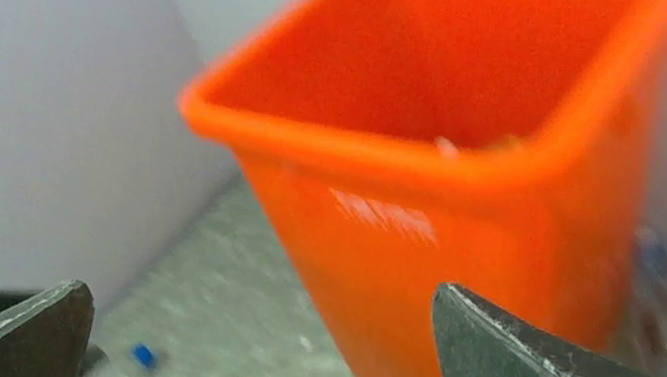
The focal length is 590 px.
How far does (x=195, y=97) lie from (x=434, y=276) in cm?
22.0

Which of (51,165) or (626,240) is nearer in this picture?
(626,240)

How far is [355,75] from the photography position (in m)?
0.57

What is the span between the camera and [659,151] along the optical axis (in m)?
0.62

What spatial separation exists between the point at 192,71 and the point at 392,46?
0.45 meters

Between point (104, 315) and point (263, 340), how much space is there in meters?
0.28

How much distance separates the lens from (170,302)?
83.4 centimetres

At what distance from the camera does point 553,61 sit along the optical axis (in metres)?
0.55

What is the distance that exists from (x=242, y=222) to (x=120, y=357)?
0.911 feet

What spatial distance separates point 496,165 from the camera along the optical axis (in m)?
0.29

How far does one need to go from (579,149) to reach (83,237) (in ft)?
2.39

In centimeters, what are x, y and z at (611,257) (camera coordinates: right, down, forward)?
(21.9, 5.6, 48.4)

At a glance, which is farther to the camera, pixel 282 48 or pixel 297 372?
pixel 297 372

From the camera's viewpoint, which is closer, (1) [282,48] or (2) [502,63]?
(1) [282,48]

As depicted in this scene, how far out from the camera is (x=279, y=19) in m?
0.52

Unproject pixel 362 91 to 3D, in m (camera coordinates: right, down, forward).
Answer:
(0.027, -0.093, 0.583)

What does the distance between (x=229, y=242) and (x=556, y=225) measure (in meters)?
0.63

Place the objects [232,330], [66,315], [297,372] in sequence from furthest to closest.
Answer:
[232,330] → [297,372] → [66,315]

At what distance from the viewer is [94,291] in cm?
85.9

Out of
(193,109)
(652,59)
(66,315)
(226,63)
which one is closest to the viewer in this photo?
(66,315)

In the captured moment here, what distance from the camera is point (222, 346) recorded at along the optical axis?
748 millimetres

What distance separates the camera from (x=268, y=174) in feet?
1.46

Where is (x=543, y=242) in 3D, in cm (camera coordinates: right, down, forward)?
(11.9, 3.2, 34.8)
